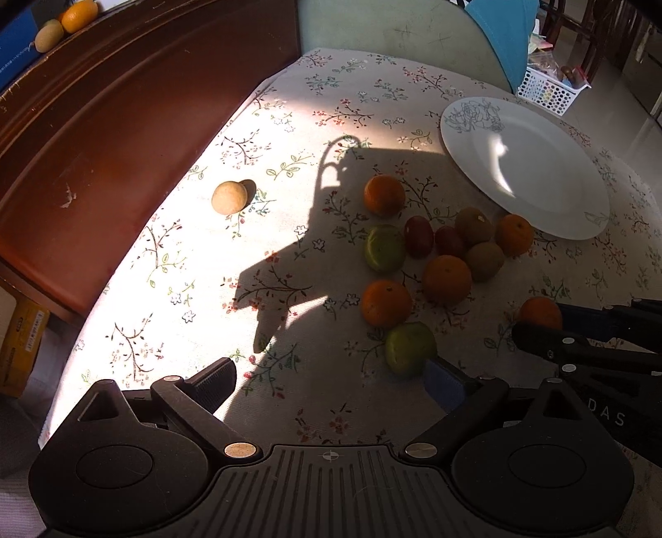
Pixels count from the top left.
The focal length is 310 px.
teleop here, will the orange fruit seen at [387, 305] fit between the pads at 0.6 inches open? No.
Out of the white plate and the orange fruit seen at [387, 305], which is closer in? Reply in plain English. Between the white plate and the orange fruit seen at [387, 305], the one more in the foreground is the orange fruit.
